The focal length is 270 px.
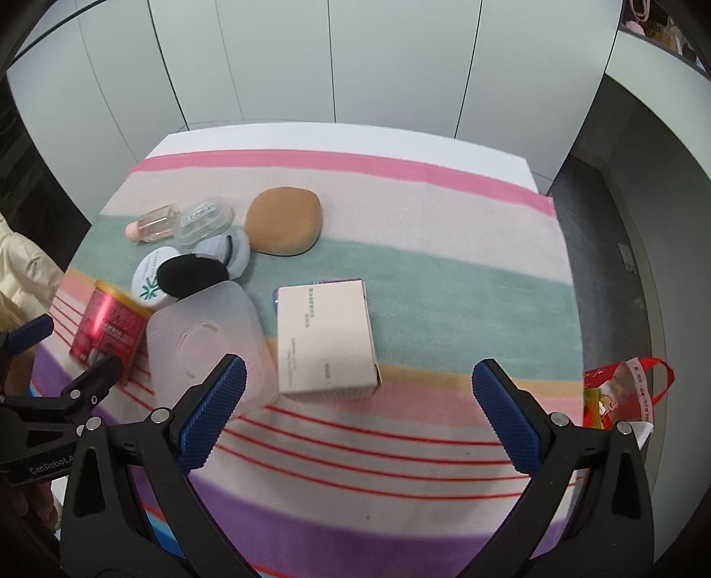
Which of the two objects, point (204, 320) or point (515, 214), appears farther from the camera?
point (515, 214)

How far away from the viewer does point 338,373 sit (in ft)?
0.363

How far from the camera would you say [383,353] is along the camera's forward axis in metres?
0.165

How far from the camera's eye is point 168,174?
269 millimetres

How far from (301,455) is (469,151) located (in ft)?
1.082

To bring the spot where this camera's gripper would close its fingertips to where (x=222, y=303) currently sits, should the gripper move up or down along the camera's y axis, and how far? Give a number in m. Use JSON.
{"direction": "up", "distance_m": 0.022}

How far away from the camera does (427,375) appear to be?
0.517ft

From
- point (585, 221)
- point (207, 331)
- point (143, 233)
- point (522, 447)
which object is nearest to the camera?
point (522, 447)

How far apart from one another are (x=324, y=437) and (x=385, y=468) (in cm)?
4.0

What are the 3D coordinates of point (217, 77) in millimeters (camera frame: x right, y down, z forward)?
(-620, -903, 847)

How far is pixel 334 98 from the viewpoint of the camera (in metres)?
0.874

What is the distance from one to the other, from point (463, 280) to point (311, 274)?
0.362 ft

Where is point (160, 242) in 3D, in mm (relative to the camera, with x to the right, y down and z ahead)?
(-189, -37, 213)

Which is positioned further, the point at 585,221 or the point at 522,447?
the point at 585,221

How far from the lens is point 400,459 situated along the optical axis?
0.132 m

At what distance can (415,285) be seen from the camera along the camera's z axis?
0.618 ft

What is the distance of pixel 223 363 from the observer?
0.307ft

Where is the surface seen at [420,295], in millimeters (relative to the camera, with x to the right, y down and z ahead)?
(43, 10, 185)

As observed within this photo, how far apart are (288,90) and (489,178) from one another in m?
0.996

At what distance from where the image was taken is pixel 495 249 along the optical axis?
20.3 cm

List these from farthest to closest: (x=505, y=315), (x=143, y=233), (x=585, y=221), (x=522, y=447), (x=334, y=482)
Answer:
(x=585, y=221) → (x=143, y=233) → (x=505, y=315) → (x=334, y=482) → (x=522, y=447)

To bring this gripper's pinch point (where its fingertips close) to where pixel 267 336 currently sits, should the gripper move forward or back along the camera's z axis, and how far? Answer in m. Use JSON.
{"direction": "forward", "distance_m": 0.041}

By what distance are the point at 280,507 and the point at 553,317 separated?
0.762 feet

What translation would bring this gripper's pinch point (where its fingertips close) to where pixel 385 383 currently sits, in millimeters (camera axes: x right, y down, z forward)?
(16, 25, 26)

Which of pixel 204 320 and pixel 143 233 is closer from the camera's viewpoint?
pixel 204 320

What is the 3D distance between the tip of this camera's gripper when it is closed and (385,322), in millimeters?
50
